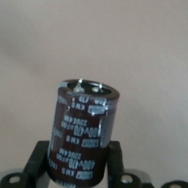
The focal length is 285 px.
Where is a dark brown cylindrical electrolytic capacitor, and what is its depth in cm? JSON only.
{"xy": [82, 134], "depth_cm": 12.5}
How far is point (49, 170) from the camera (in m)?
0.138
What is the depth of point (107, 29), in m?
0.279
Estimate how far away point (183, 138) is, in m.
0.301
